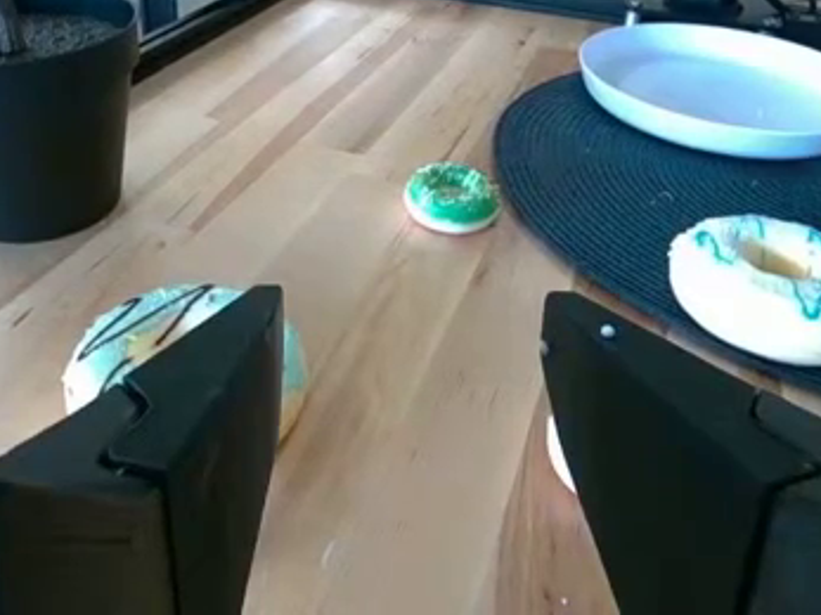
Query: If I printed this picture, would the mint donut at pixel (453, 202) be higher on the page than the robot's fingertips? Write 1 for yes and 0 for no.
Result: 1
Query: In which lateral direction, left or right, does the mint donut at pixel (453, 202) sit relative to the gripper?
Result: right
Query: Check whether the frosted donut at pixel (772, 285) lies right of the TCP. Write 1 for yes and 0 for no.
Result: 1
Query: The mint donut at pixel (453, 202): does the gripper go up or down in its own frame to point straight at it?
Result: down
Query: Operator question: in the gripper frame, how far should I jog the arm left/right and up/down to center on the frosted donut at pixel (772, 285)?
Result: right by 15.4 cm / down by 8.2 cm
